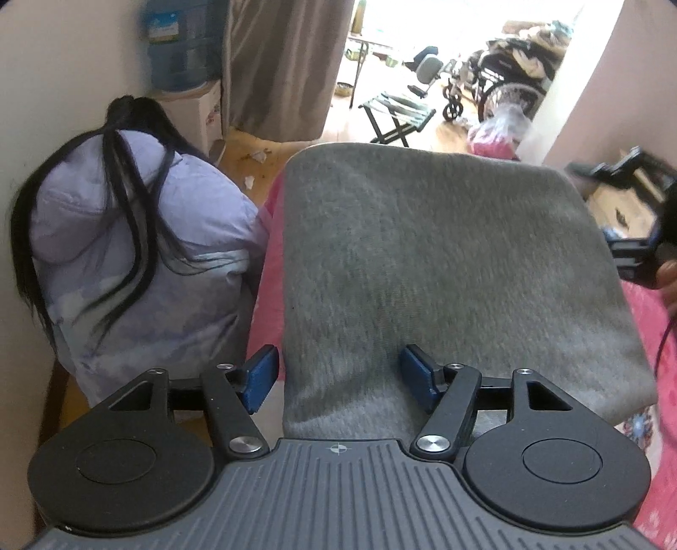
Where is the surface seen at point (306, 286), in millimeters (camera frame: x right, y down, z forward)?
(-14, 1, 137)

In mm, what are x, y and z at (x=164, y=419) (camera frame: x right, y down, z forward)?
(-44, 34, 67)

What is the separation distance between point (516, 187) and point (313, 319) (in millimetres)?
137

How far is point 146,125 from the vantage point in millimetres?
357

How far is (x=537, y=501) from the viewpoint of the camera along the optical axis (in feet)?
0.136

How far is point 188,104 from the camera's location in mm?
719

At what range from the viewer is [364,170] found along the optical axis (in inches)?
6.09

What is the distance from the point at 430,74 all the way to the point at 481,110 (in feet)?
1.121

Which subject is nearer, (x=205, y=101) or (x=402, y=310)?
(x=402, y=310)

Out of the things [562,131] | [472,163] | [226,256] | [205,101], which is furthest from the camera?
[562,131]

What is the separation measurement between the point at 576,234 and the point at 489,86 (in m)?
1.685

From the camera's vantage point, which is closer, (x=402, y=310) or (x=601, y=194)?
(x=402, y=310)

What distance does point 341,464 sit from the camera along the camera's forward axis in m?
0.060

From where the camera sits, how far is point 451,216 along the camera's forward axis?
152 millimetres

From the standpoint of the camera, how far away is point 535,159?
1.300 m

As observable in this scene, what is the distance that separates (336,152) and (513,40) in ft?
5.773

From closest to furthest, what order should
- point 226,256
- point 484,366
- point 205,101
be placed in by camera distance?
point 484,366, point 226,256, point 205,101

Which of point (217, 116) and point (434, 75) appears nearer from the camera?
point (217, 116)

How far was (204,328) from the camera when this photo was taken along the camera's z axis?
0.398 meters

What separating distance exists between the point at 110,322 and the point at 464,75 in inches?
74.21

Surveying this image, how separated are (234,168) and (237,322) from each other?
2.461ft

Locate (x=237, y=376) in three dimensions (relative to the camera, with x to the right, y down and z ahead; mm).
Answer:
(-34, 31, 101)

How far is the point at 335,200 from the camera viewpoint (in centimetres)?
14.9
